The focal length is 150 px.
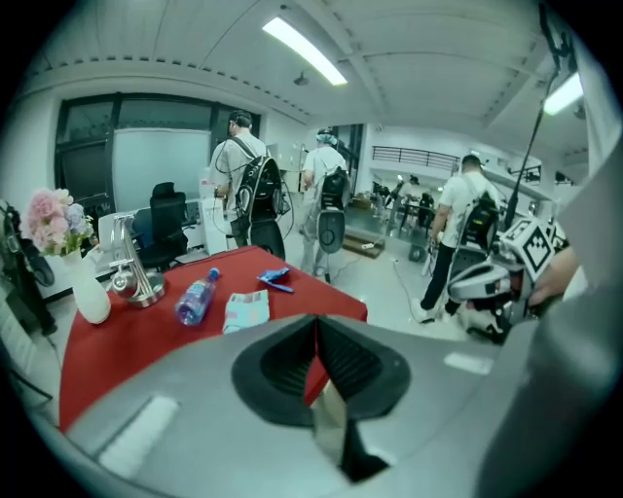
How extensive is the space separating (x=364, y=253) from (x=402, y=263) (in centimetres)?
72.6

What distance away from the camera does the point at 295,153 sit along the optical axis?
105.14 inches

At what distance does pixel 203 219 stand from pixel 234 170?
1404 millimetres

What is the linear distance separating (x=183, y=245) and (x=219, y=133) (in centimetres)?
213.9

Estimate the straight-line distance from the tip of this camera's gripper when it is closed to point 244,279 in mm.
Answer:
429

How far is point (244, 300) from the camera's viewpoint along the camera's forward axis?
0.365 meters

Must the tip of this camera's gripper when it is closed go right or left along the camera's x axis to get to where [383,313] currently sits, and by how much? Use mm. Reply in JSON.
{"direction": "right", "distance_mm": 700}

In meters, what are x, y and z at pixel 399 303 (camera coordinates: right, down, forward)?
(0.979, 0.695, 1.465)

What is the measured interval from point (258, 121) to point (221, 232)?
7.964 ft

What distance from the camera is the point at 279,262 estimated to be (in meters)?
0.594

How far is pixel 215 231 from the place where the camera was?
197.6 centimetres

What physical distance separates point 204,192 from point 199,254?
0.960 m

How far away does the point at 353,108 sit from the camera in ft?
7.827

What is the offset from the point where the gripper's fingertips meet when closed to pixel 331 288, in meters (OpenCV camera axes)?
(0.051, 0.095, 0.357)

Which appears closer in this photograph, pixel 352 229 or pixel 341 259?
pixel 341 259

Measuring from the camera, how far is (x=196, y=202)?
217.5 cm

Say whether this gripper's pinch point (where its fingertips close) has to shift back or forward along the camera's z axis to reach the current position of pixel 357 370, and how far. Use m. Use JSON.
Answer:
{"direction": "back", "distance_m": 0.046}

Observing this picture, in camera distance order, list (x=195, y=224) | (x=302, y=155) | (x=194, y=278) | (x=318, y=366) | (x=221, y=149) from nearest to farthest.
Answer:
(x=318, y=366) < (x=194, y=278) < (x=221, y=149) < (x=195, y=224) < (x=302, y=155)

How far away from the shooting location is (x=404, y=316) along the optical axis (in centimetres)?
128.8

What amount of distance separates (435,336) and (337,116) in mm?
4166

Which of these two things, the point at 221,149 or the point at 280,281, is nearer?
the point at 280,281

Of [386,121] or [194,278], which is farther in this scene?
[386,121]

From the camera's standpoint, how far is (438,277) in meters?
1.185

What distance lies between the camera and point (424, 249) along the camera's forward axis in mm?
2413

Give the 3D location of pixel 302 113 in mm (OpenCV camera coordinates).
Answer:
(-265, -3053, 2776)

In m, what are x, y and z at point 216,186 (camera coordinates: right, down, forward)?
(-0.680, -0.400, 0.885)

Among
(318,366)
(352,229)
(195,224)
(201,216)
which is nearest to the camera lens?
(318,366)
